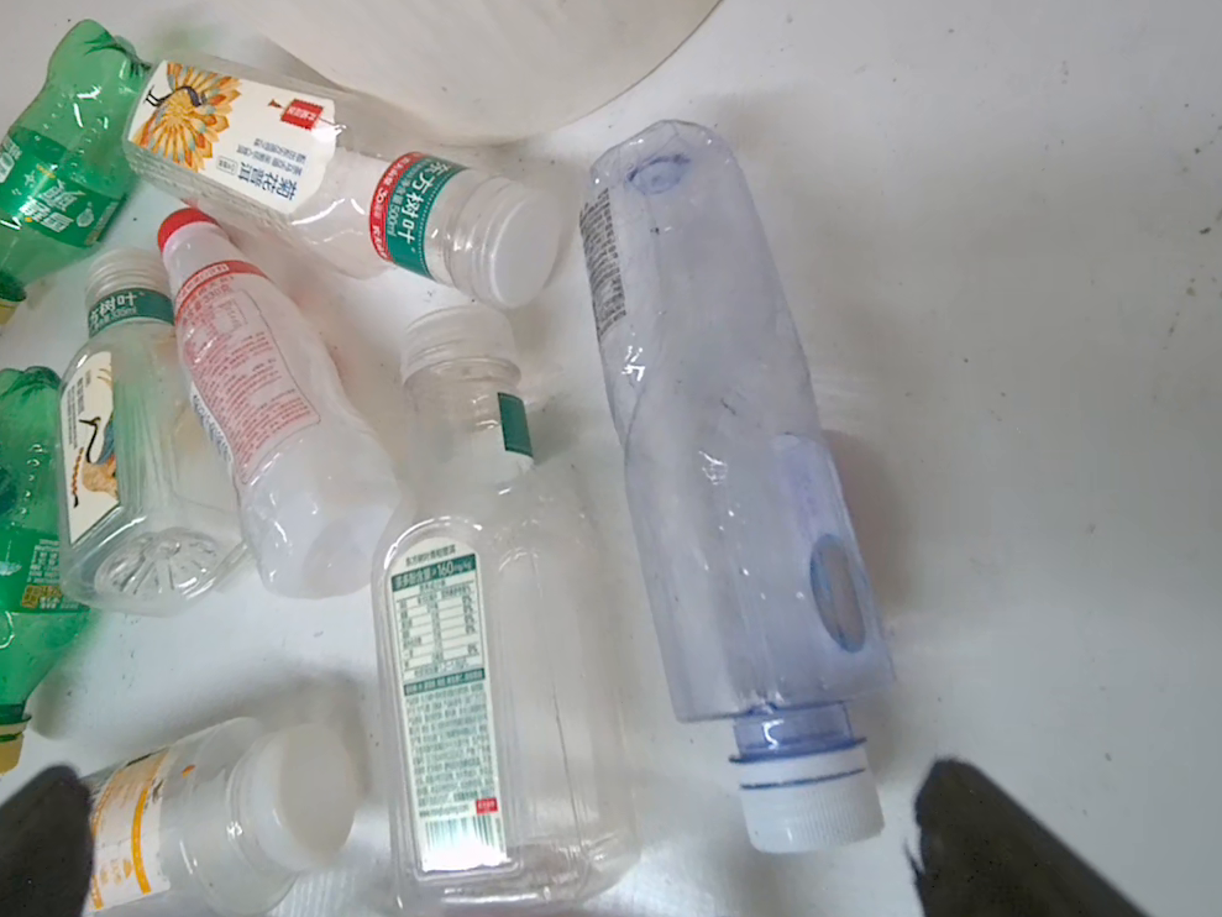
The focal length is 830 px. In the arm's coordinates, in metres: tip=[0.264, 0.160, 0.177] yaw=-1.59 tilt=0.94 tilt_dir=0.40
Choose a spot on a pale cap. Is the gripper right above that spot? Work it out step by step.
Pale cap: at (807, 802)
Going straight down, the gripper lands at: (762, 742)
Error right in the image ≈ 0.008 m
Error up in the image ≈ -0.012 m
Image right, in the arm's axes = (cos(yaw), sin(yaw)) = (cos(-1.59), sin(-1.59)) = (-0.019, -1.000)
Image up, in the arm's axes = (-sin(yaw), cos(yaw)) = (1.000, -0.019)
Move = error right × image right + error up × image up = 0.008 × (-0.019, -1.000) + (-0.012) × (1.000, -0.019) = (-0.012, -0.008) m
Goal = tip + move = (0.264, 0.160) + (-0.012, -0.008) = (0.252, 0.152) m
Distance to move = √((-0.012)² + (-0.008)²) = 0.014 m
Lined up (within 0.02 m)? 0.014 < 0.02, so yes
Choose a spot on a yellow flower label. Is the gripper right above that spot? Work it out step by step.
Yellow flower label: at (268, 158)
Going straight down, the gripper lands at: (762, 742)
Error right in the image ≈ -0.157 m
Error up in the image ≈ 0.187 m
Image right, in the arm's axes = (cos(yaw), sin(yaw)) = (cos(-1.59), sin(-1.59)) = (-0.019, -1.000)
Image up, in the arm's axes = (-sin(yaw), cos(yaw)) = (1.000, -0.019)
Move = error right × image right + error up × image up = -0.157 × (-0.019, -1.000) + 0.187 × (1.000, -0.019) = (0.190, 0.153) m
Goal = tip + move = (0.264, 0.160) + (0.190, 0.153) = (0.454, 0.313) m
Distance to move = √(0.190² + 0.153²) = 0.244 m
Lined up (within 0.02 m)? 0.244 ≥ 0.02, so no
